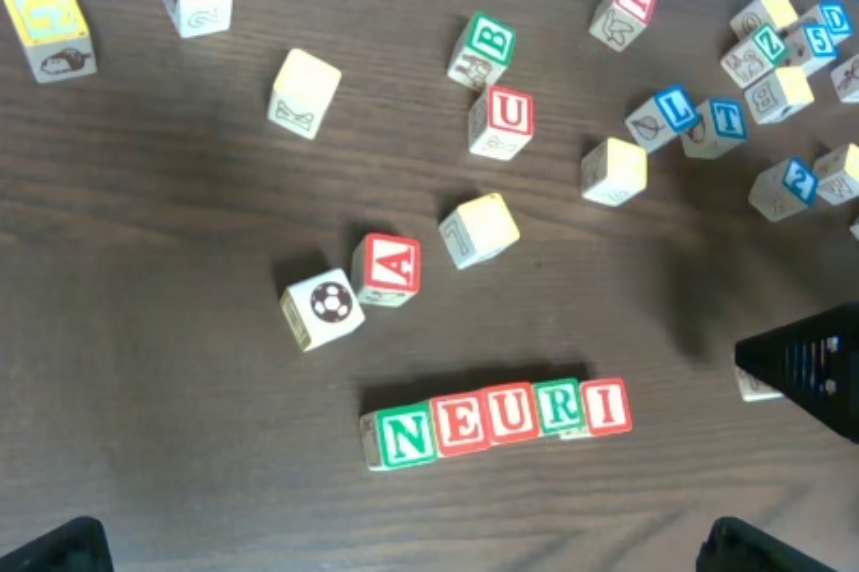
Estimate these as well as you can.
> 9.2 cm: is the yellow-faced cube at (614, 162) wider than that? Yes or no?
no
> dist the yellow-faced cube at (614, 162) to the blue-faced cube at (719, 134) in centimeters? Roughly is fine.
About 10 cm, straight-line.
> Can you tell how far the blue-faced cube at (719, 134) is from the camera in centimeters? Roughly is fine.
It's roughly 42 cm from the lens.
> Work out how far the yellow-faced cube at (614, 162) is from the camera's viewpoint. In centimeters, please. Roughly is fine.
Estimated at 39 cm.
